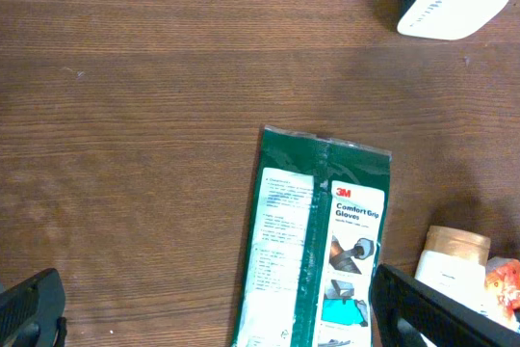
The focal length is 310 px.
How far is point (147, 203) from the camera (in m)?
0.311
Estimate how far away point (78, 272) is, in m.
0.297
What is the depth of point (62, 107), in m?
0.317
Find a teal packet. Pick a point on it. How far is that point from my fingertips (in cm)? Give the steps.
Where the fingertips would meet: pixel (216, 284), depth ≈ 9.5 cm
Teal packet: pixel (322, 182), depth ≈ 31.6 cm
Ahead = object depth − fingertip depth = 31.6 − 9.5 = 22.1 cm
Right of the fingertips ≈ 10.5 cm
Down from the fingertips ≈ -2.5 cm
Distance = √(ahead² + right² + down²) = √(22.1² + 10.5² + (-2.5)²) = 24.6 cm
